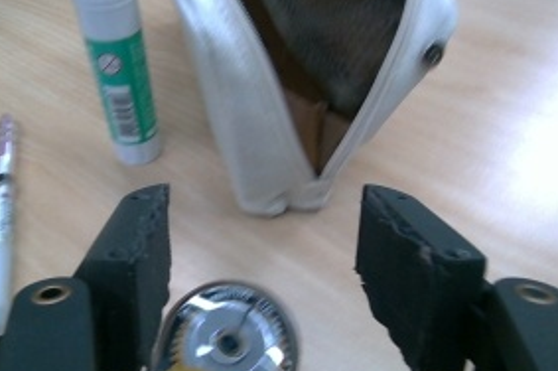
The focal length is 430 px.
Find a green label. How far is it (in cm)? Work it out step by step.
Pixel: (119, 58)
Edges: (100, 93), (149, 85)
Apparent size = √((149 - 100)² + (93 - 85)²) = 50 px
Physical size ≈ 2.2 cm
Distance = focal length × physical size / apparent size = 430 × 2.2 / 50 = 18.9 cm
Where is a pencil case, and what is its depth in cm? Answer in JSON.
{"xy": [318, 30], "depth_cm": 19.0}
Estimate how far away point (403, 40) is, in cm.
13.8
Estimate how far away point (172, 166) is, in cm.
22.4
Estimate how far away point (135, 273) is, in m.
0.071
